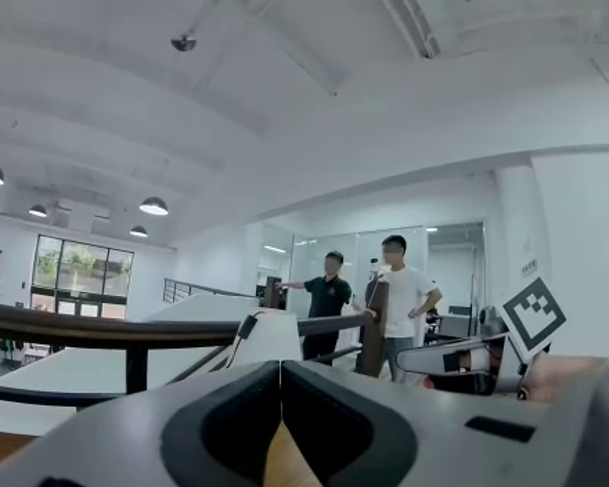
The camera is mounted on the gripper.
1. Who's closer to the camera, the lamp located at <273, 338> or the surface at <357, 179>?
Going with the lamp located at <273, 338>.
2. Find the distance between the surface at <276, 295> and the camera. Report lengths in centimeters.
I'd estimate 252.8 cm.
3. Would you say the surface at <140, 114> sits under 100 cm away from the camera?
no
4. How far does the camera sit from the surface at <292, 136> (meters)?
Approximately 2.625 m.
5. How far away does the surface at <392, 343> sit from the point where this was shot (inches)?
Roughly 62.7 in.
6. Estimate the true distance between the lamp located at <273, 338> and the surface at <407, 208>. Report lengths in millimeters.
Looks like 3433 mm.
